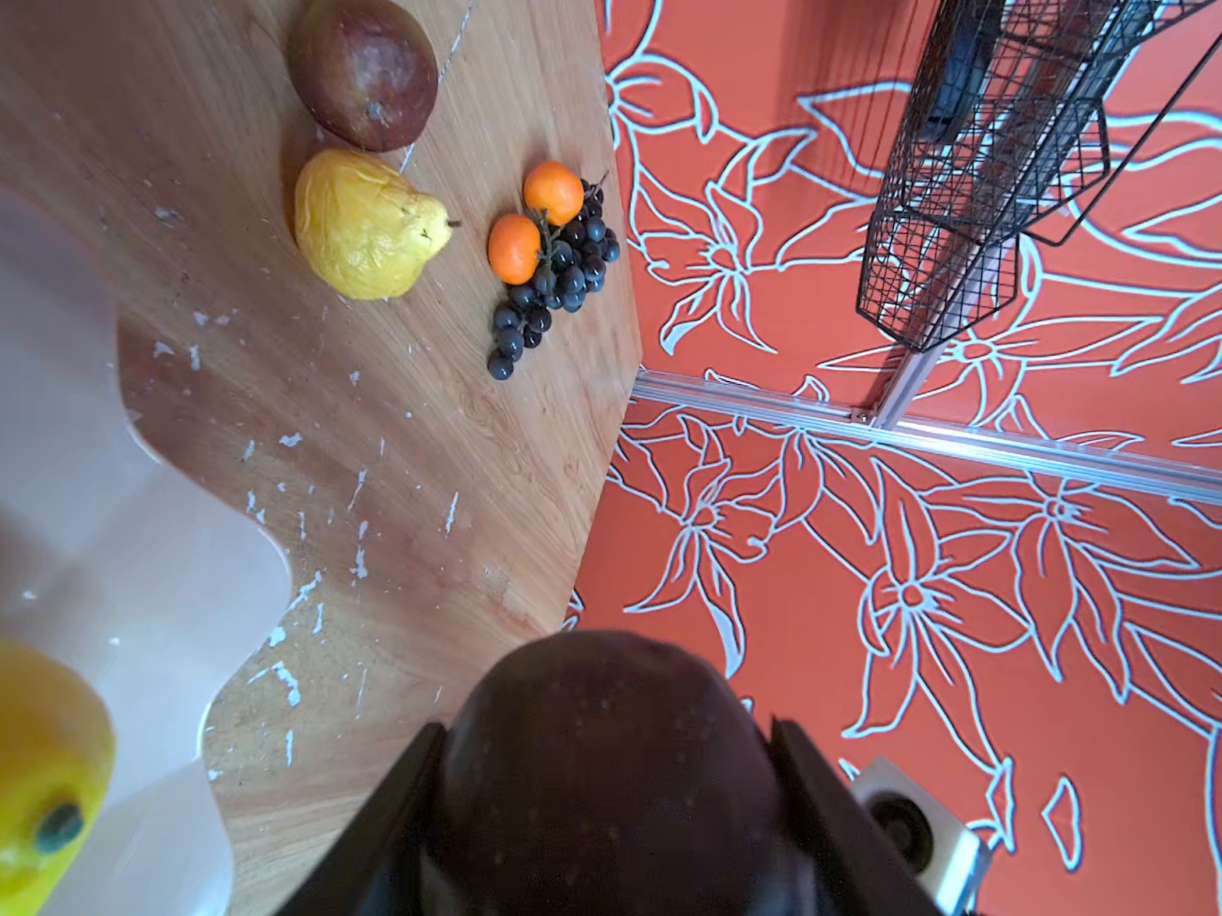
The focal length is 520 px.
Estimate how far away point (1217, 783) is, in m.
0.591
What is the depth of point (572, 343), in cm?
55.4
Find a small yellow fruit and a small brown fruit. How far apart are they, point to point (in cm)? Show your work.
Small yellow fruit: at (368, 228), depth ≈ 20.5 cm
Small brown fruit: at (363, 66), depth ≈ 19.3 cm
Difference in the image plane ≈ 5.1 cm
Depth difference = 20.5 - 19.3 = 1.2 cm
Distance = √(difference in the image plane² + depth difference²) = √(5.1² + 1.2²) = 5.2 cm
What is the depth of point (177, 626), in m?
0.150
